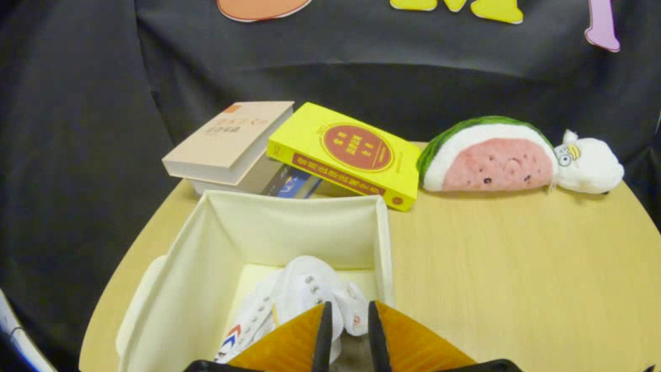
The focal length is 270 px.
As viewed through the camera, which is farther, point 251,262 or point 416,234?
point 416,234

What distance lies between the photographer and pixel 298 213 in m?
0.26

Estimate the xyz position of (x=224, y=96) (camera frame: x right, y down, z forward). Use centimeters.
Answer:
(-31.9, -30.0, 72.6)

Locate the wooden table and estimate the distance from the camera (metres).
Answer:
(527,282), 0.296 metres

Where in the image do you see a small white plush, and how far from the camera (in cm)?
[588,163], 37.4 cm

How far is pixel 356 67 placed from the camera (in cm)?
63.5

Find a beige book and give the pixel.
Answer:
(229, 139)

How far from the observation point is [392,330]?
0.338ft

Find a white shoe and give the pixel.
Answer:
[304, 292]

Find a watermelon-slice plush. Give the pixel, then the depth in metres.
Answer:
[490,160], 0.408 metres

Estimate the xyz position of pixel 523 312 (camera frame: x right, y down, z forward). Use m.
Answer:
(0.256, 0.199, 0.259)

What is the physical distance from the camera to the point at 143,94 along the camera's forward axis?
2.206 feet

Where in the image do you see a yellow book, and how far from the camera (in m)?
(350,150), 0.469 m

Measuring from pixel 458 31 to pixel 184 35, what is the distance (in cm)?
76.0

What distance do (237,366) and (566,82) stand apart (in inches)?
37.18

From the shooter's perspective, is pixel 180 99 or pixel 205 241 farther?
pixel 180 99

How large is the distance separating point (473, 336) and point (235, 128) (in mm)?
555

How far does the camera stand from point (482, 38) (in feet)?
1.69

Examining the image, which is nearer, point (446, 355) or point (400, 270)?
point (446, 355)

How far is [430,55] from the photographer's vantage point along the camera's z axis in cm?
58.1

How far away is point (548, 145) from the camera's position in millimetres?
407

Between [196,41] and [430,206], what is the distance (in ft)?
2.58

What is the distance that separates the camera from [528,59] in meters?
0.51
